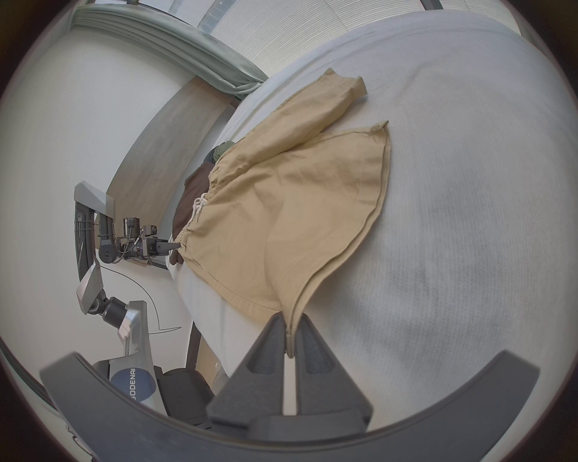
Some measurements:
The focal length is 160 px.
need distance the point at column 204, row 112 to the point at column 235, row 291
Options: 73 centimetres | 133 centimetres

133 centimetres

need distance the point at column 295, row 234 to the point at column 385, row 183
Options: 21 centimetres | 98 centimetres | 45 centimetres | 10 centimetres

10 centimetres

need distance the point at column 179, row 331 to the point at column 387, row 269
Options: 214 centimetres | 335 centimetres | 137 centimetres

137 centimetres

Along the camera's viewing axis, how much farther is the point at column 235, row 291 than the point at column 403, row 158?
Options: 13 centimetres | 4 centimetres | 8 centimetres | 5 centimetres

8 centimetres

